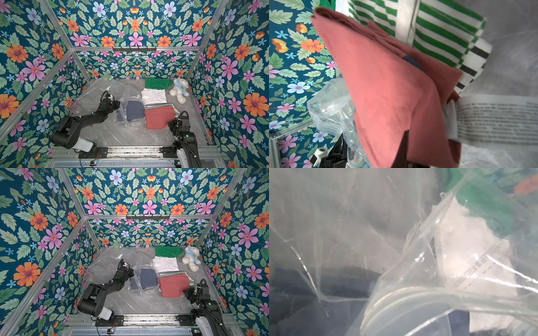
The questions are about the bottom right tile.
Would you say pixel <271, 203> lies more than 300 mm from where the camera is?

No.

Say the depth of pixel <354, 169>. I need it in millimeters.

Approximately 241 mm.

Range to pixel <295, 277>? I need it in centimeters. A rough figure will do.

Approximately 16 cm.

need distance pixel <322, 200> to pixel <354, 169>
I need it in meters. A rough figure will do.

Approximately 0.07 m.

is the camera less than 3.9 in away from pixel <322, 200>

No.

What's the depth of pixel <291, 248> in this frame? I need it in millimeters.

Approximately 163 mm.

